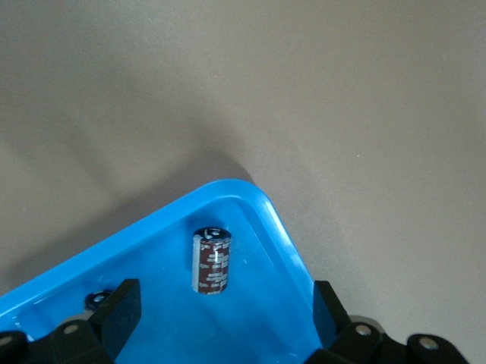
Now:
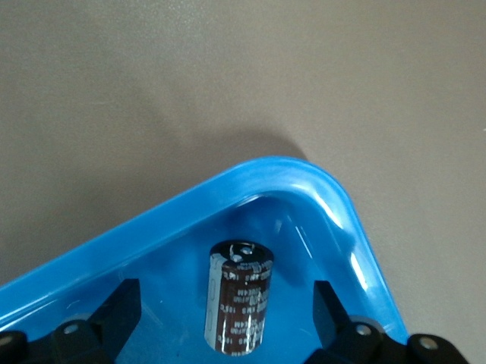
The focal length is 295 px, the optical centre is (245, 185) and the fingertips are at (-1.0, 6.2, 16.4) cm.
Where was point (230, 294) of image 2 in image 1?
[205, 257]
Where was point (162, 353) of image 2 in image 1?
[165, 302]
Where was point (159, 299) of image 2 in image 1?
[160, 266]
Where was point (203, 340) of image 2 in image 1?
[191, 287]
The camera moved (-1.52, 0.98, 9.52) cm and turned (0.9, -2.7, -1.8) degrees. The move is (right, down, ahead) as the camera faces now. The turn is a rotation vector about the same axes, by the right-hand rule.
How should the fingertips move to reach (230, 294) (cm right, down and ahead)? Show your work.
In image 1: (205, 257)
Lens distortion: small
With the camera's turn undone = (205, 257) rotated by (-0.9, 2.7, 1.8) degrees = (217, 260)
Disparity in y = 260 − 294 = -34 px
Pixels from centre = 260 − 185 = 75 px
Depth = (focal length × move down − pixels from centre × move ahead) ÷ disparity = (295 × 0.98 − 75 × 9.52) ÷ (-34) = (289.1 − 714) ÷ (-34) = -424.9 ÷ (-34) = 12.5 cm
Right of the camera = (x − centre x) × depth ÷ focal length = (230 − 245) × 12.5 ÷ 295 = -0.6 cm
Down from the camera = (y − centre y) × depth ÷ focal length = (294 − 185) × 12.5 ÷ 295 = 4.6 cm
Offset = (right, down, depth) − fingertips = (-0.6, 4.6, 12.5) − (-1.0, 6.2, 16.4) = (0.4, -1.6, -3.9) cm
Between the fingers? no
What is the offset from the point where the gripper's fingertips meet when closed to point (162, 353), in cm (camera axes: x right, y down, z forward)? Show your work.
In image 1: (165, 302)
Lens distortion: small
With the camera's turn undone = (165, 302) rotated by (-0.9, 2.7, 1.8) degrees = (176, 304)
Disparity in y = 304 − 353 = -49 px
Pixels from centre = 304 − 185 = 119 px
Depth = (focal length × move down − pixels from centre × move ahead) ÷ disparity = (295 × 0.98 − 119 × 9.52) ÷ (-49) = (289.1 − 1132.88) ÷ (-49) = -843.78 ÷ (-49) = 17.2 cm
Right of the camera = (x − centre x) × depth ÷ focal length = (162 − 245) × 17.2 ÷ 295 = -4.8 cm
Down from the camera = (y − centre y) × depth ÷ focal length = (353 − 185) × 17.2 ÷ 295 = 9.8 cm
Offset = (right, down, depth) − fingertips = (-4.8, 9.8, 17.2) − (-1.0, 6.2, 16.4) = (-3.8, 3.6, 0.8) cm
Between the fingers? no
